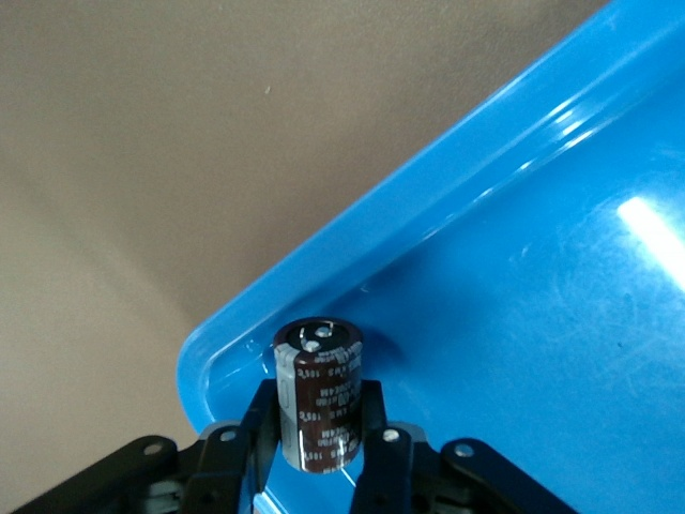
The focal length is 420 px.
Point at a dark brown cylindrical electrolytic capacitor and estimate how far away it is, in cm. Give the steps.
Location: (316, 395)
Opposite edges: (317, 317), (317, 473)
Apparent size = 473 − 317 = 156 px
Physical size ≈ 5.2 cm
Distance from the camera = focal length × physical size ÷ apparent size = 420 × 5.2 ÷ 156 = 14.0 cm
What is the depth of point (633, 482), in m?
0.146
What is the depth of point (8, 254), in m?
0.219
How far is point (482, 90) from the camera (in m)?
0.127
